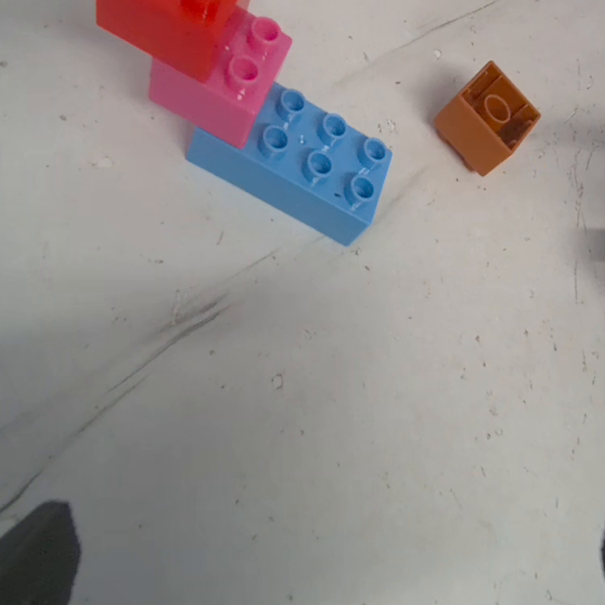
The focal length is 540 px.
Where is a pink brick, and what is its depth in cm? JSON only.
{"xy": [218, 103], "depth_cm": 15.4}
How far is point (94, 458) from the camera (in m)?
0.139
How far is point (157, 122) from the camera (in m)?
0.182
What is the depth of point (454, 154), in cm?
23.6
